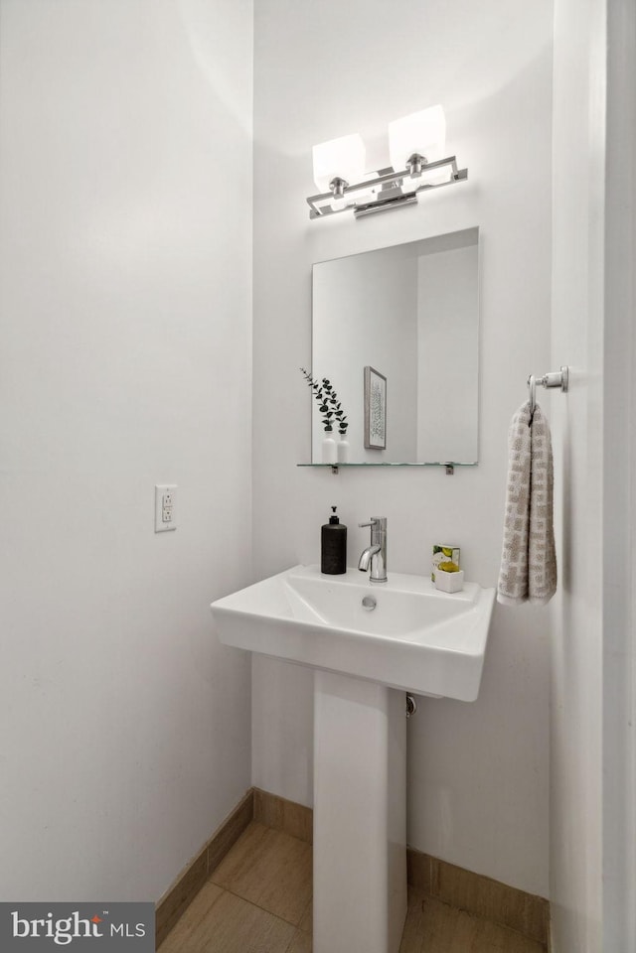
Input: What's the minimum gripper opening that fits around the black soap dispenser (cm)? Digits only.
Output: 8
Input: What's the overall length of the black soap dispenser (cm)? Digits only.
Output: 20
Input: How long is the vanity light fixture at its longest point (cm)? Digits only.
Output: 43
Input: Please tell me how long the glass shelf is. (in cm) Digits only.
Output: 50
